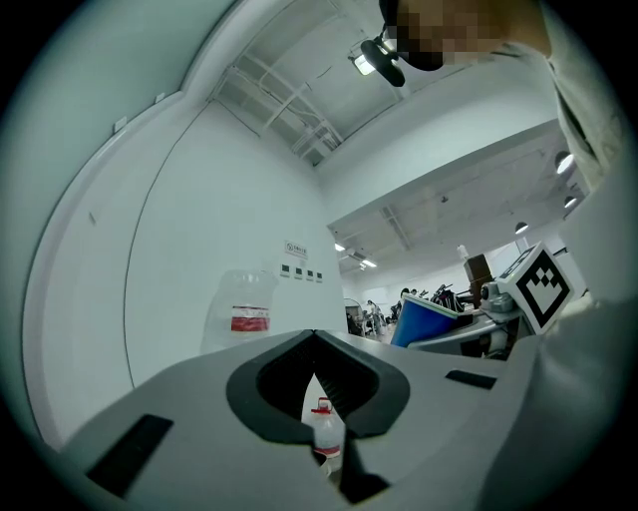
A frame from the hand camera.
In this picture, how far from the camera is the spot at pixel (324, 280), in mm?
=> The spot at pixel (324, 280) sits about 1507 mm away.
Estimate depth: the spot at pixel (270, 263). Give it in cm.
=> 105.5 cm, roughly.
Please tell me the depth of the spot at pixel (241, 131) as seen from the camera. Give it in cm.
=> The depth is 119.8 cm.
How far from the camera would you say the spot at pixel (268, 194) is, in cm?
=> It's about 125.8 cm away.
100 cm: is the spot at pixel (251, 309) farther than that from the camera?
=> no
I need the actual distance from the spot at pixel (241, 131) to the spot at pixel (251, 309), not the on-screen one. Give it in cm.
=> The distance is about 172.2 cm.
